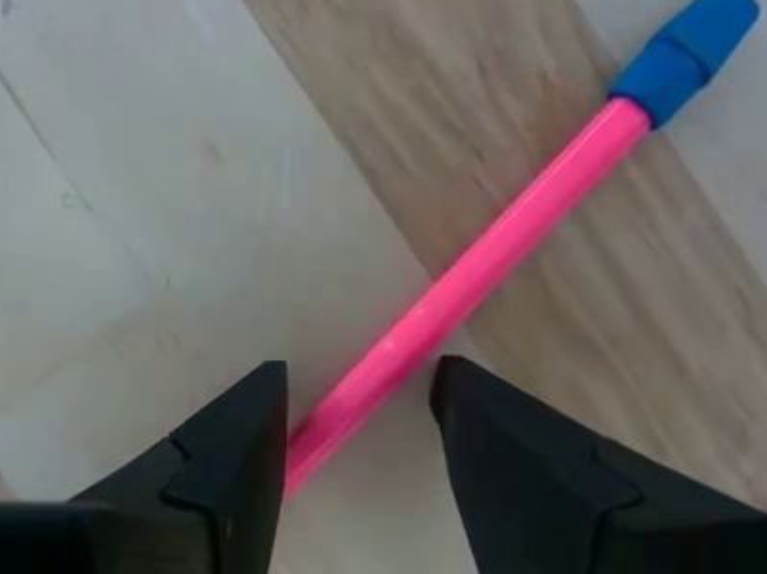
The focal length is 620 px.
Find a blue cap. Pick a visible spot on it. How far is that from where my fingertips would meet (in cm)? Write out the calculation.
Where the fingertips would meet: pixel (369, 391), depth ~ 11.0 cm
Blue cap: pixel (678, 63), depth ~ 9.1 cm
Forward = object depth - fingertip depth = 9.1 - 11.0 = -1.9 cm
Right of the fingertips ~ 4.4 cm
Down from the fingertips ~ -5.2 cm
Total distance = sqrt(forward**2 + right**2 + down**2) = sqrt((-1.9)**2 + 4.4**2 + (-5.2)**2) = 7.1 cm
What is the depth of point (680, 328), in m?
0.100
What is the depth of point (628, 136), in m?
0.093
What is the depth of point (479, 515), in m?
0.088
